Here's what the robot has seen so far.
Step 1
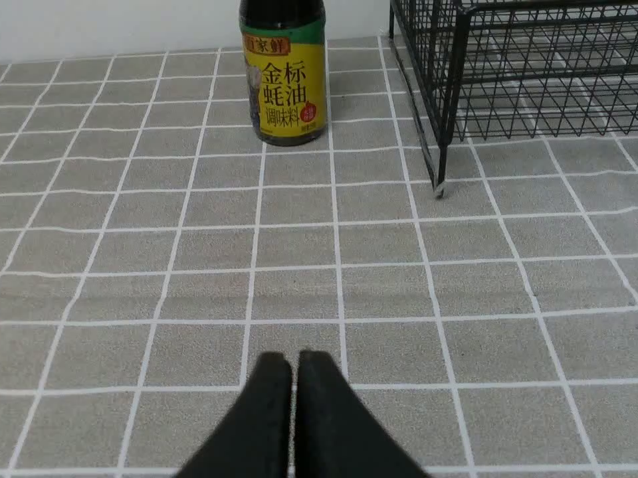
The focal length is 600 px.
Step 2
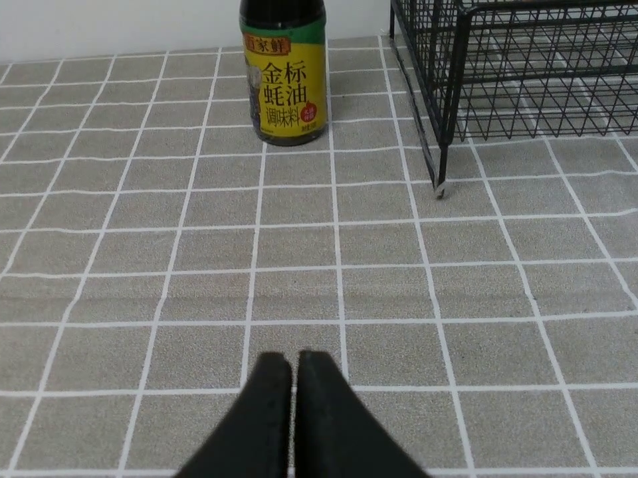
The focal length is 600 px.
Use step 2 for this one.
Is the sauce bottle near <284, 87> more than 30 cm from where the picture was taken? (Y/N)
Y
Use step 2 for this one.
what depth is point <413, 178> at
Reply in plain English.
Close to 40.4 cm.
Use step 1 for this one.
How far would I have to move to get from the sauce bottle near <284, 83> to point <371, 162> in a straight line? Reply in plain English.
~8.0 cm
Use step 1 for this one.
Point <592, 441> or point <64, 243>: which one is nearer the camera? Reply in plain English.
Going with point <592, 441>.
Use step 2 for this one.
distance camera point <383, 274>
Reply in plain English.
33.8 cm or so.
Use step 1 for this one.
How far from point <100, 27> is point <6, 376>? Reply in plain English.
Around 36.3 cm, point to point.
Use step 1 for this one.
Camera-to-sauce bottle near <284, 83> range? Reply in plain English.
Roughly 40.4 cm from the viewpoint.
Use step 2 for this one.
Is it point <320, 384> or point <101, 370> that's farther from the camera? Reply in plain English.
Point <101, 370> is deeper.
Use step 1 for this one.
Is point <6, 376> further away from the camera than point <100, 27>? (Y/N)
N
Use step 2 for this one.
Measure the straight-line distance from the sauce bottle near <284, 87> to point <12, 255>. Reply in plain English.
They're about 20.4 cm apart.
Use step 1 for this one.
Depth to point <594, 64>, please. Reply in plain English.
51.0 cm.
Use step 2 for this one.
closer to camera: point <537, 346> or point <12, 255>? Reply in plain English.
Should be point <537, 346>.
